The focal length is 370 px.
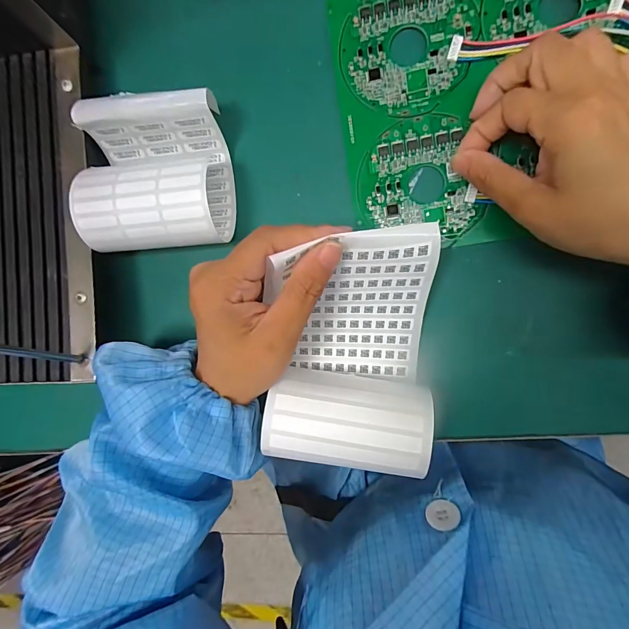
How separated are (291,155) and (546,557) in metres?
0.272

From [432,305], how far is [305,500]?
1.081 feet

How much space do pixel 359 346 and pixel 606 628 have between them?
17.0 centimetres

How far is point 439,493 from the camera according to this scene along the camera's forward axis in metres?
0.237

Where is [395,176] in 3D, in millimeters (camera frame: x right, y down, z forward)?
(51, -87, 234)

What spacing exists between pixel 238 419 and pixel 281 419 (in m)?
0.023

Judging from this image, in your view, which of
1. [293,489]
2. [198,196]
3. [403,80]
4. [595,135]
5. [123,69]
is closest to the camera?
[595,135]

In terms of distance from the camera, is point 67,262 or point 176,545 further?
point 67,262

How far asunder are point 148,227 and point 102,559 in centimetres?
18.9

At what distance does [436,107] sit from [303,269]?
0.466 ft

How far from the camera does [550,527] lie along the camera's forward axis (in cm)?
21.0

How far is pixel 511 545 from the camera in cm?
20.0

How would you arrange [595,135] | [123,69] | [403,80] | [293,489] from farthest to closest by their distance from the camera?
[293,489] > [123,69] > [403,80] > [595,135]

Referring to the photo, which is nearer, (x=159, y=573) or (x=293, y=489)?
(x=159, y=573)

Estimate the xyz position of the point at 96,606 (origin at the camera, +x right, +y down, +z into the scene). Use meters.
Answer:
(-0.121, 0.162, 0.206)

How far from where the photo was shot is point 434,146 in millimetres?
229

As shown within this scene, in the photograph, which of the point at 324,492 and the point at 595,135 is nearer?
the point at 595,135

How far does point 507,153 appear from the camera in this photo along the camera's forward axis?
22.0 centimetres

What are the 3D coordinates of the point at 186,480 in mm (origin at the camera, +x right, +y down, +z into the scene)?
(-76, 99, 221)

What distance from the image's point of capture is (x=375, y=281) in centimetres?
20.7

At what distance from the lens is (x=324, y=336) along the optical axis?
0.235 meters

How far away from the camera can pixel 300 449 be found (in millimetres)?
206

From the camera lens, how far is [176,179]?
21.1 cm
